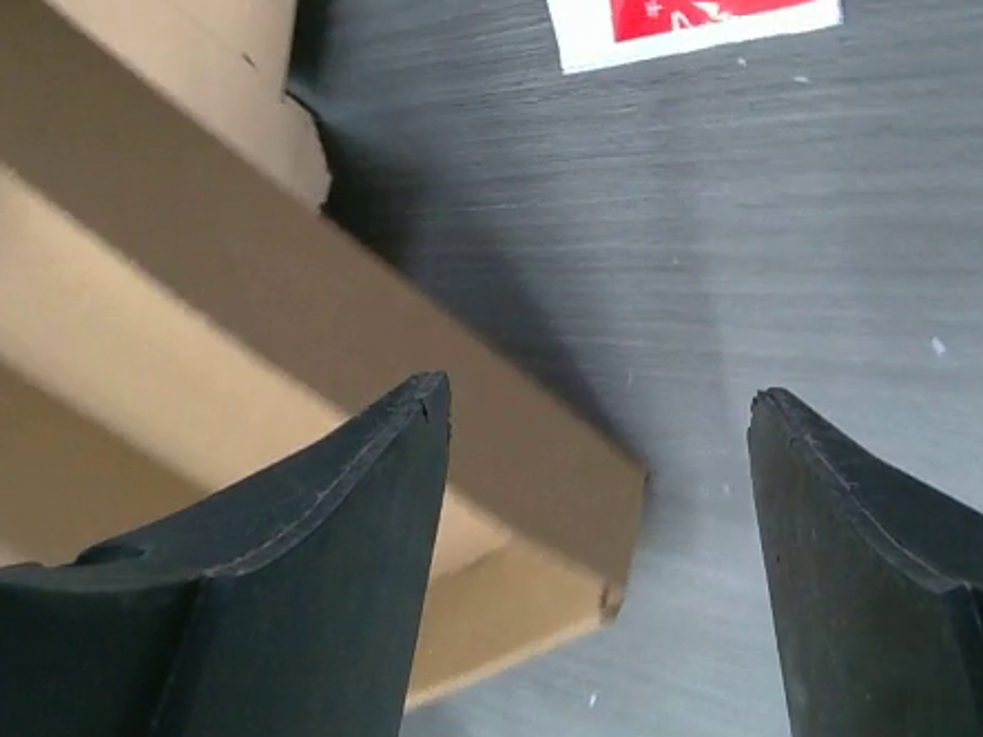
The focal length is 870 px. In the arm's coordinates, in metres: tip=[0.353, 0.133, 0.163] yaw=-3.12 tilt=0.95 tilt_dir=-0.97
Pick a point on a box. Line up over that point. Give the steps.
Box: at (145, 237)
Where the gripper would land: (885, 311)
Error right in the picture ≈ -0.151 m
Error up in the picture ≈ 0.022 m
Picture right, in the arm's axes = (cos(yaw), sin(yaw)) = (cos(-3.12), sin(-3.12)) = (-1.000, -0.022)
Picture up, in the arm's axes = (-sin(yaw), cos(yaw)) = (0.022, -1.000)
Move = error right × picture right + error up × picture up = -0.151 × (-1.000, -0.022) + 0.022 × (0.022, -1.000) = (0.151, -0.019) m
Target = tip + move = (0.353, 0.133) + (0.151, -0.019) = (0.504, 0.114) m
Length of the move = √(0.151² + (-0.019)²) = 0.152 m
Lined up before moving (within 0.02 m)? 0.152 ≥ 0.02, so no
